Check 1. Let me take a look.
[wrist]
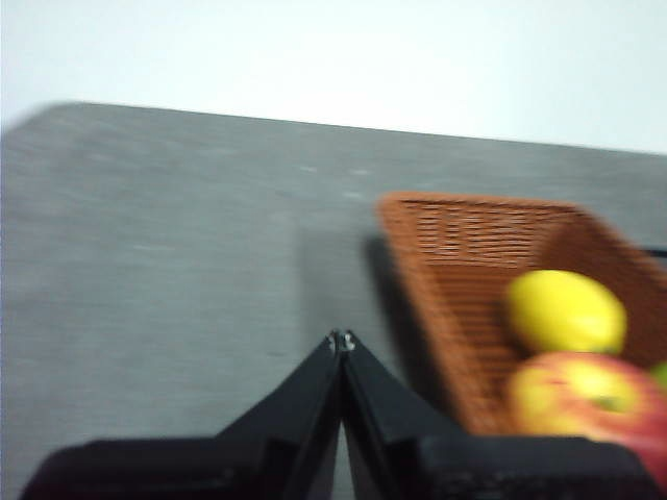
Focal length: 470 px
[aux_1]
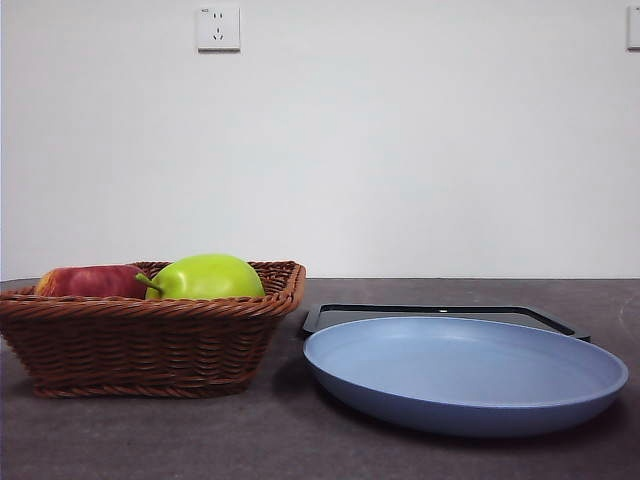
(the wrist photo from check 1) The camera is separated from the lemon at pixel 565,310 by 0.288 m.
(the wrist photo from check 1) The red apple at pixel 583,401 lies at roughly 0.195 m from the camera.
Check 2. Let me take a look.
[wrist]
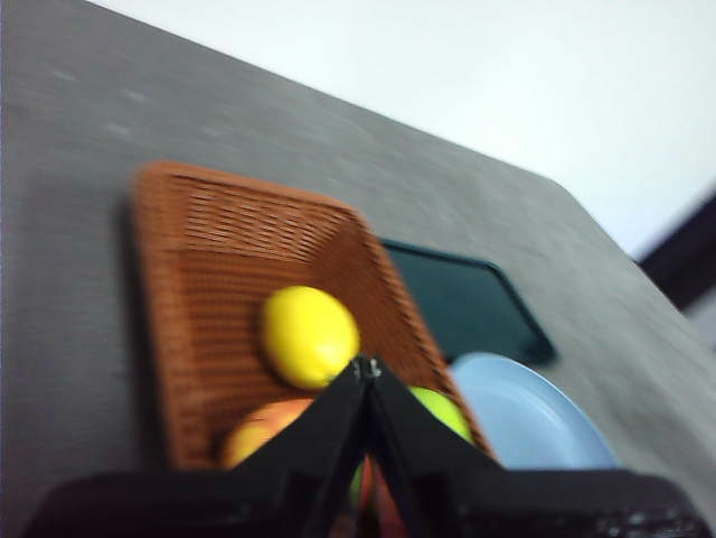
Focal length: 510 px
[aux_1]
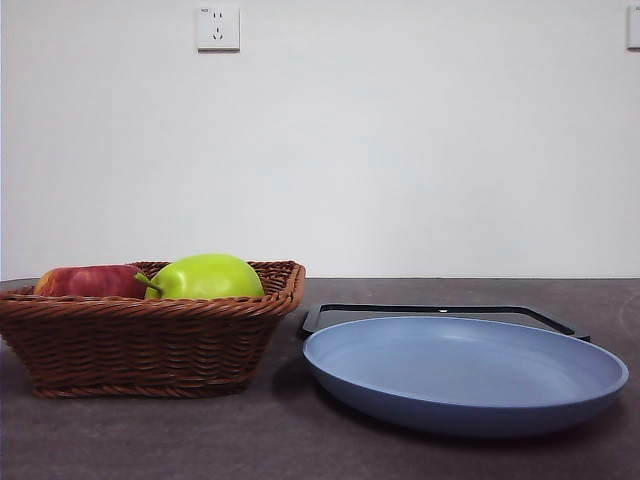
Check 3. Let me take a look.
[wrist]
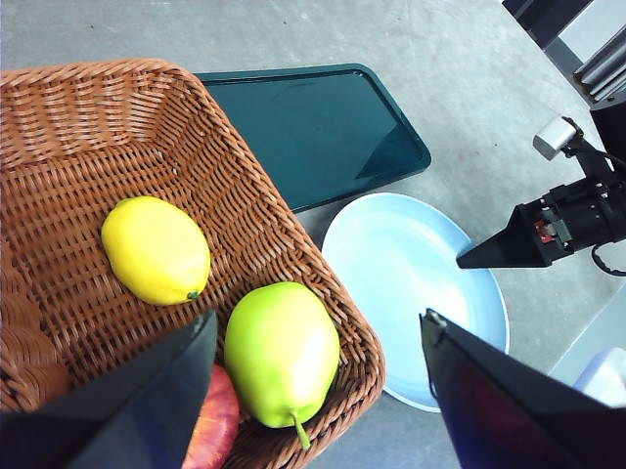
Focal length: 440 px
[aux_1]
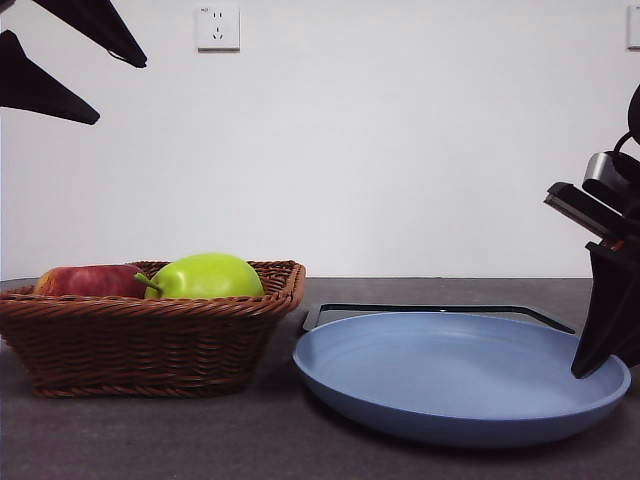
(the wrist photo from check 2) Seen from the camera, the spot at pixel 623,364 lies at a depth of 0.678 m.
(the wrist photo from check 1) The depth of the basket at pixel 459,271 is 0.402 m.
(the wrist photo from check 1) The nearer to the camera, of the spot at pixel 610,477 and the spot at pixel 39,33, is the spot at pixel 610,477.
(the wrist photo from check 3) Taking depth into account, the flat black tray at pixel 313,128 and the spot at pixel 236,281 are 0.210 m apart.
